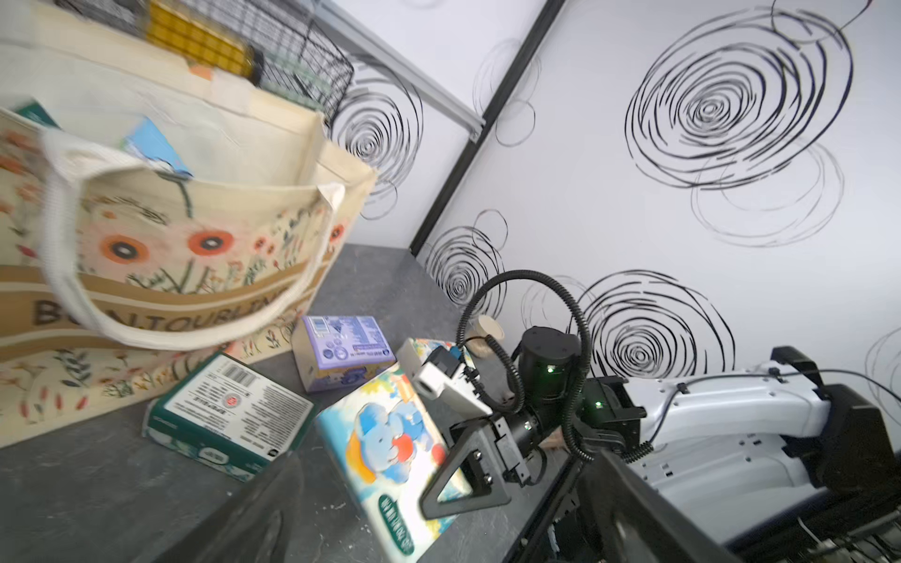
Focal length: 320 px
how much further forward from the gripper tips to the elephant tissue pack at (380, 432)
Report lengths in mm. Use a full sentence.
Only counting the approach direction, the elephant tissue pack at (380, 432) is forward of the fingertip plane by 133 millimetres.

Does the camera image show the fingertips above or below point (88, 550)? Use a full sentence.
In the camera image, the fingertips are above point (88, 550).

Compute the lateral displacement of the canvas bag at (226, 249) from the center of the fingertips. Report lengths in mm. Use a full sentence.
For the fingers to line up with the canvas bag, the hand should shift 183 millimetres to the left.

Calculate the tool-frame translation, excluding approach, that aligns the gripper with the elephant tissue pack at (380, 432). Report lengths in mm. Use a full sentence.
Move the gripper 60 millimetres to the left and 149 millimetres down.

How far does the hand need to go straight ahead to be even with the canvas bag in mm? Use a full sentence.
The remaining forward travel before the fingers are even with the canvas bag is 184 millimetres.

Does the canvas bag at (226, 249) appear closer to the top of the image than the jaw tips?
Yes.

